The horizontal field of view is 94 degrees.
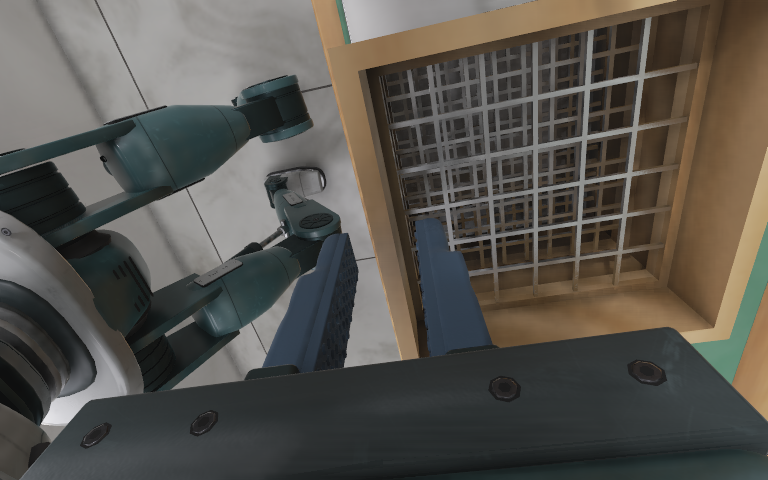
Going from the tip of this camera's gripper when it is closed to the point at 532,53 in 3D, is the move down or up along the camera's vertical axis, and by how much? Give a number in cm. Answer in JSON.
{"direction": "up", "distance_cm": 7.6}

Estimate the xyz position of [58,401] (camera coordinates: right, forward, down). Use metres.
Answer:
(-0.389, 0.430, 0.193)

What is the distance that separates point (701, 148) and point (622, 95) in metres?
0.065

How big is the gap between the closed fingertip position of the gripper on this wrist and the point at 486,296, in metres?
0.084

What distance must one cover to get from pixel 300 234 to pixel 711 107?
67.1 cm

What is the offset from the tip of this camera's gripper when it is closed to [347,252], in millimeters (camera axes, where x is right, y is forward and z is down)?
(-15, -14, 2)

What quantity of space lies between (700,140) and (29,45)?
4.593 feet

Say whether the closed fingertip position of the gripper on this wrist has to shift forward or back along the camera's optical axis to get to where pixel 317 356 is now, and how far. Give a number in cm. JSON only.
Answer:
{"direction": "back", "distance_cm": 6.3}

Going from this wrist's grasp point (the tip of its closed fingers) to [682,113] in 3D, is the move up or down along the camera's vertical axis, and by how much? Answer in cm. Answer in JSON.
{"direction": "up", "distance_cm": 5.7}

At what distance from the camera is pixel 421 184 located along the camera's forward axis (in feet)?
0.948

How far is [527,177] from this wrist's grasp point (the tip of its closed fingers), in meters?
0.102

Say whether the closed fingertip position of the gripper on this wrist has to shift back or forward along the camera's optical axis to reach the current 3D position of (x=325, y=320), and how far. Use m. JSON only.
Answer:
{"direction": "back", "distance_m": 0.052}

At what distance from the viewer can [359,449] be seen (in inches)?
2.04

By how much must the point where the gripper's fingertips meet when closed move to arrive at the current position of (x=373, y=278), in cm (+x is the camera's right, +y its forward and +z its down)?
(-4.1, 122.7, 14.5)

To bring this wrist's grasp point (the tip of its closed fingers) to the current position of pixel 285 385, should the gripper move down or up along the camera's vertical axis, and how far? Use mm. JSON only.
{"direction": "down", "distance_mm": 24}

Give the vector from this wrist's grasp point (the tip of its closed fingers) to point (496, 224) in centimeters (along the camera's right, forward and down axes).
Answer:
(6.7, 6.5, -1.2)

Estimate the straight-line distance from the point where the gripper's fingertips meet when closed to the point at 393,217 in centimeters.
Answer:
1.7

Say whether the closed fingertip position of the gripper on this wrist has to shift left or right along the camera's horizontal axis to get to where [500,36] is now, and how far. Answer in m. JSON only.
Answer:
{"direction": "right", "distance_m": 0.035}

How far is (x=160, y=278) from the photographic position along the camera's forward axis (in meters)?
1.256

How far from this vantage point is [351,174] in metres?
1.187
